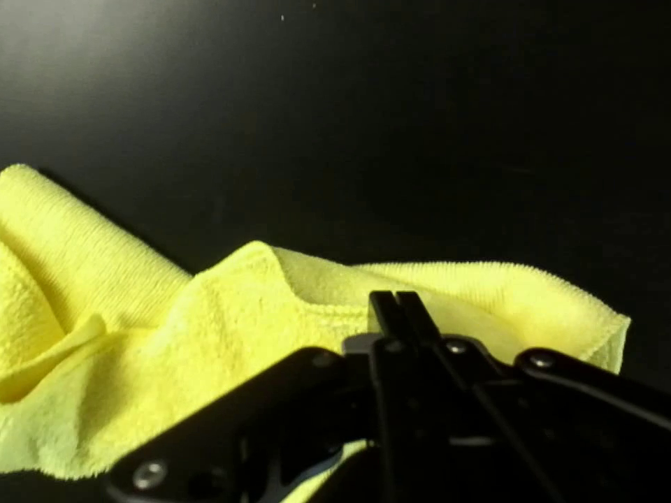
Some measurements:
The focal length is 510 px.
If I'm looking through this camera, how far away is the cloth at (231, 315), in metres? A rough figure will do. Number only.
0.23

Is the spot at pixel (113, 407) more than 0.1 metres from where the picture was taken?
Yes

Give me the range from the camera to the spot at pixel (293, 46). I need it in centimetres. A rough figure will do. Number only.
22

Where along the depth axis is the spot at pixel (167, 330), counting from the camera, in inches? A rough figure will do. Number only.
9

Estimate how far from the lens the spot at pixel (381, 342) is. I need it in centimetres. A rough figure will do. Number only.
13

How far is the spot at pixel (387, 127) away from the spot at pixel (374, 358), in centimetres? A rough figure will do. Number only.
13

